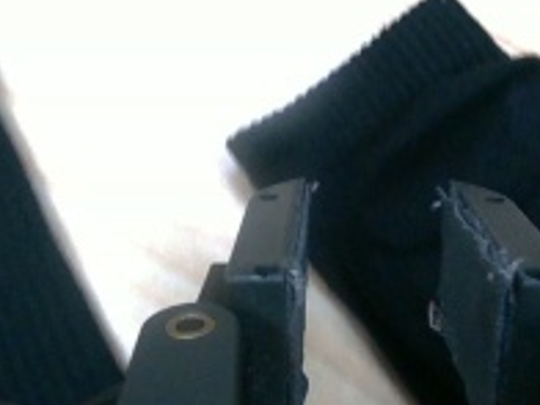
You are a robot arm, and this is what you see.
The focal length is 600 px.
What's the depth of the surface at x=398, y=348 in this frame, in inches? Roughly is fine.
roughly 5 in
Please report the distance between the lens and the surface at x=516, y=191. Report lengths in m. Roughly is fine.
roughly 0.13 m
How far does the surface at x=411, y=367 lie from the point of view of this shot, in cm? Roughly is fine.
roughly 12 cm
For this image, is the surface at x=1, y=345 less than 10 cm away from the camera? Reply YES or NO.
NO
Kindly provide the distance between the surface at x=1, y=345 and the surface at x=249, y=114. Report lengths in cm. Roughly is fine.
roughly 7 cm
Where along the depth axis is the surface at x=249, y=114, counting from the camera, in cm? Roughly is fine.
roughly 15 cm
